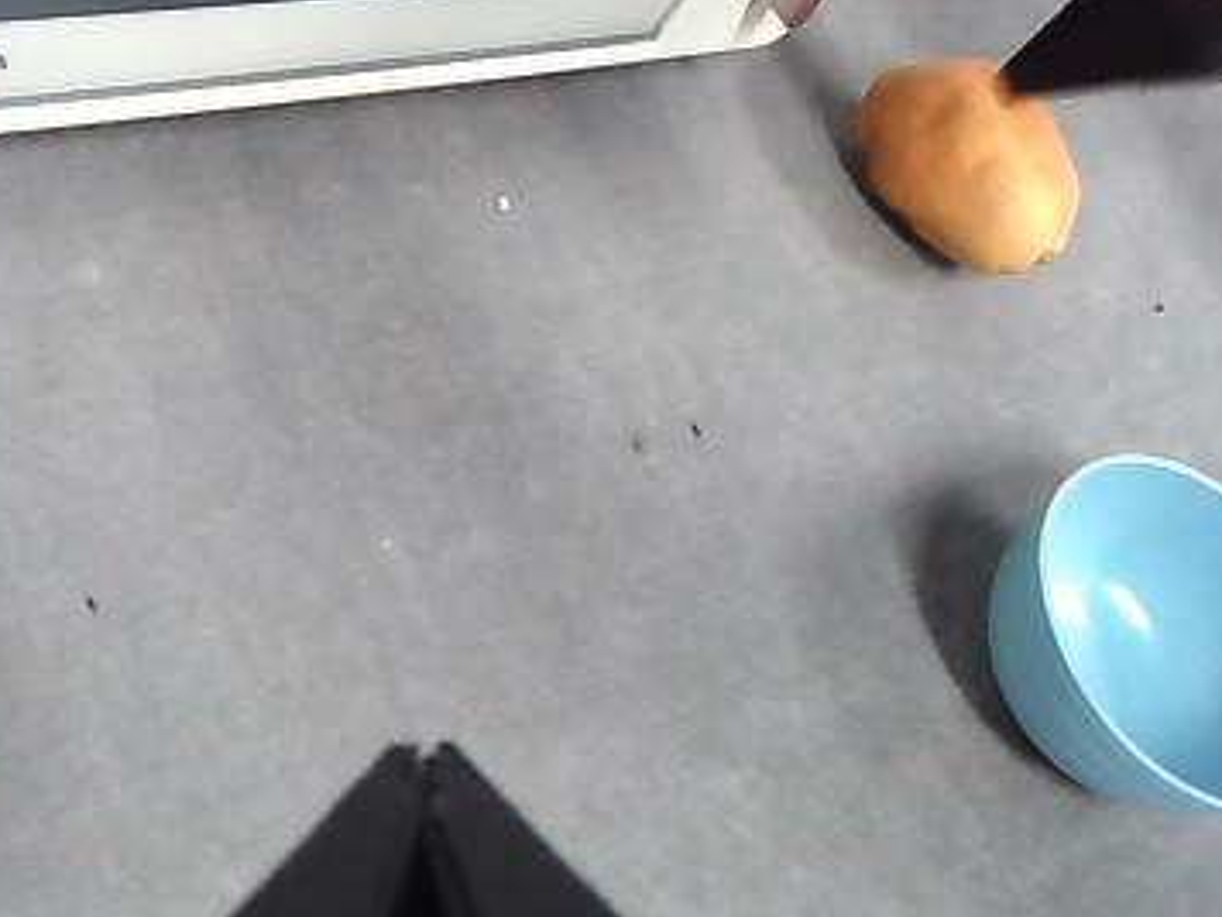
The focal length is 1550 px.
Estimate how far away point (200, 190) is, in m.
0.494
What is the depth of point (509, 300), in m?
0.520
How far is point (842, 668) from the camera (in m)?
0.503
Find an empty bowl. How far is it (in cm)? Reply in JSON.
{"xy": [1175, 637], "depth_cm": 54.2}
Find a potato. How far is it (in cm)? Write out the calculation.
Position in the image: (969, 163)
Opposite edges: (870, 88), (1068, 237)
Apparent span = √((1068 - 870)² + (237 - 88)²) = 248 px
Real span ≈ 9.2 cm
Depth = focal length × real span / apparent span = 1550 × 9.2 / 248 = 57.5 cm
